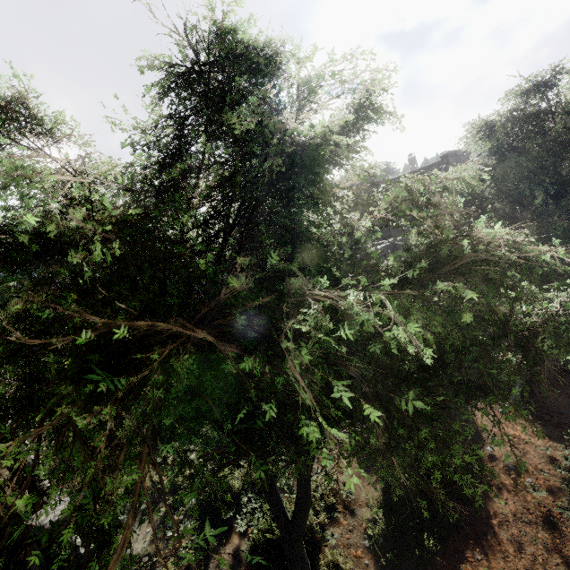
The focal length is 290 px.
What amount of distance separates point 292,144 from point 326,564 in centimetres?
774

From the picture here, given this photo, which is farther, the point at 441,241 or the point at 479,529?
the point at 479,529

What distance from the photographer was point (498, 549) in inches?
221

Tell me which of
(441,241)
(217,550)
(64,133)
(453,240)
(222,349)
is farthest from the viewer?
(217,550)

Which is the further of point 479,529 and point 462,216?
point 462,216

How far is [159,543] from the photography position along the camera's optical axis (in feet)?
22.5

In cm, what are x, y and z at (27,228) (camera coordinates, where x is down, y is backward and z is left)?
(-47, -238, 214)

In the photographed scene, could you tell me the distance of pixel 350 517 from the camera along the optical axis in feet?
21.6

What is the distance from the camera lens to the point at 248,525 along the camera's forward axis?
22.5ft

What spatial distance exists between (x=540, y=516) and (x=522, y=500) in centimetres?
36

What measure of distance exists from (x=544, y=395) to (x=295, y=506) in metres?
8.14

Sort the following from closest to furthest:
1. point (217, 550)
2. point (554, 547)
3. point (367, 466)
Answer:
point (554, 547) < point (217, 550) < point (367, 466)

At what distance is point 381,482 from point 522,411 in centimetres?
159

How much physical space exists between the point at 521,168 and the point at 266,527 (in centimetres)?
1019

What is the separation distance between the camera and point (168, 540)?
690cm

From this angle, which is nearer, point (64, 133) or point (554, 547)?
point (64, 133)

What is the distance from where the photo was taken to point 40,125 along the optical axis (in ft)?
11.9

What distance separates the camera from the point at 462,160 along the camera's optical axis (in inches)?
724

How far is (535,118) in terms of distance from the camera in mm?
6621

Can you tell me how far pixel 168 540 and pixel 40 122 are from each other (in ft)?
29.0

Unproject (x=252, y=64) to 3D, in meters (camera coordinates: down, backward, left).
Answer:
(-2.65, -3.43, 0.39)

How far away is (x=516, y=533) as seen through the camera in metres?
5.70

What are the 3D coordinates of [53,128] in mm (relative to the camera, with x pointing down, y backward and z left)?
(-2012, -3681, 2979)
